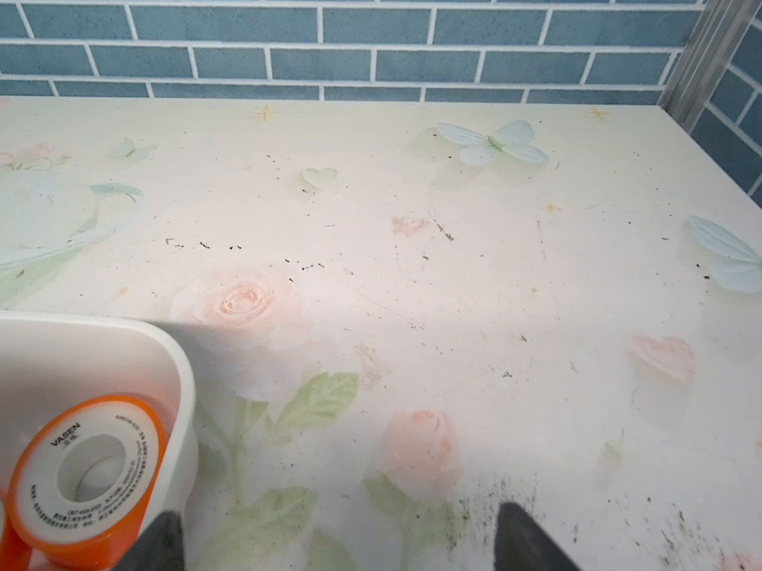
**Which way is the white-faced orange spool seen at (x=85, y=474) from the fingertips, left or right, and how far?**
Left by 12.3 cm.

**Would the gripper still be short of the white-faced orange spool seen at (x=85, y=474) after advancing 20 cm in the direction it points? Answer yes or no.**
No.

